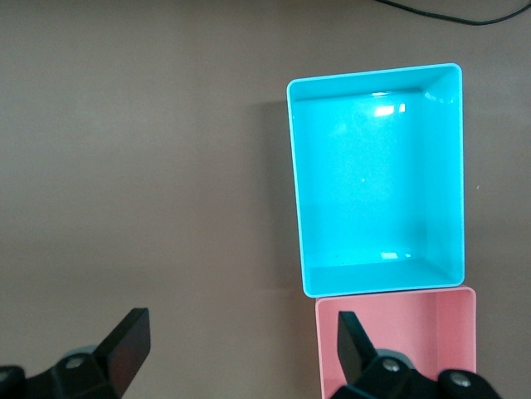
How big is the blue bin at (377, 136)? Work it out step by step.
True size ≈ 31.6 cm
Edges: (373, 71), (390, 290)
Size in pixels = √((390 - 373)² + (290 - 71)²) = 220 px
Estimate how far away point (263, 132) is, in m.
0.548
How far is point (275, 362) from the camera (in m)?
0.609
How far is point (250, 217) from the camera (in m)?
0.570
